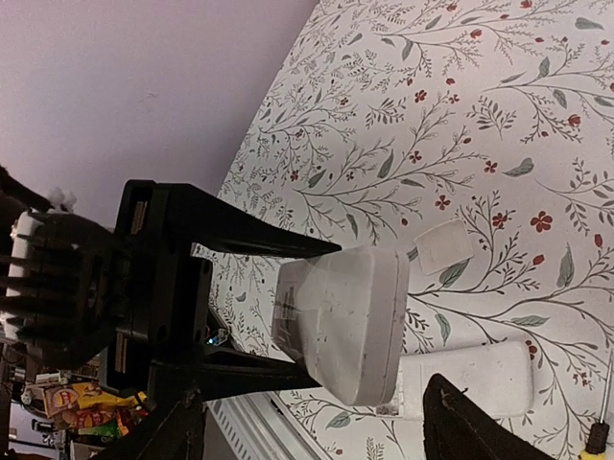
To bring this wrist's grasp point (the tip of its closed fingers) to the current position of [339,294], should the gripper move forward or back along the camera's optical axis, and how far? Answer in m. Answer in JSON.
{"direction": "forward", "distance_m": 0.024}

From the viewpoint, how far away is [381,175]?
1.116ft

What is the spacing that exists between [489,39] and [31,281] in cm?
40.1

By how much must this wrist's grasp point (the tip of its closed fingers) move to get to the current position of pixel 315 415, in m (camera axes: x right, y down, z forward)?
(0.005, 0.140, 0.207)

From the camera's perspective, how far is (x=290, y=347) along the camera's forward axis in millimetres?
158

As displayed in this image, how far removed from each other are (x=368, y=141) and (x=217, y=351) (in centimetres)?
29.5

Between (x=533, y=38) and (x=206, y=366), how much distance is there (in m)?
0.381

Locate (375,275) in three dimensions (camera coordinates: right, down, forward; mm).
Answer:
(21, 14, 99)

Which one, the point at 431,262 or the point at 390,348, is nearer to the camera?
the point at 390,348

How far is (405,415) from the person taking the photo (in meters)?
0.220

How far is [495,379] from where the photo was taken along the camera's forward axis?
0.180 m

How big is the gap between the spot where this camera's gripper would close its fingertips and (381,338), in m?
0.028

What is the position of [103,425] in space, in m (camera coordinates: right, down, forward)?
(-0.520, 0.497, 0.612)

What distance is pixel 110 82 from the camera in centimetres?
50.5

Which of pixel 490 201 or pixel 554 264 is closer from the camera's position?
pixel 554 264

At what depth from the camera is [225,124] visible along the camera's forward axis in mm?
662

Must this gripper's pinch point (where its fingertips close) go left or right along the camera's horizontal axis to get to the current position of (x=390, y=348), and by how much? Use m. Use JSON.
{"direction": "right", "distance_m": 0.024}

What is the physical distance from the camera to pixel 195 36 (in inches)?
22.25

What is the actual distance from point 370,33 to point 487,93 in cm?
25.3

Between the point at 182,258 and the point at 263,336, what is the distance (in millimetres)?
276

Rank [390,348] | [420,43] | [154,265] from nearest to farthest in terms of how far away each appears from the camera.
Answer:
[390,348], [154,265], [420,43]

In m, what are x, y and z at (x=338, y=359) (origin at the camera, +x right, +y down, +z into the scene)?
(0.010, 0.045, 0.107)

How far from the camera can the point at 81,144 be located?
1.672 feet

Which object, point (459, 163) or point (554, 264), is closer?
point (554, 264)

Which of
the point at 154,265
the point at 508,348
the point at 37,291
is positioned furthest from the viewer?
the point at 508,348

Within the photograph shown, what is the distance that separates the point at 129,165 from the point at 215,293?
311mm

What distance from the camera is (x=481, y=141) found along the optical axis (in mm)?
262
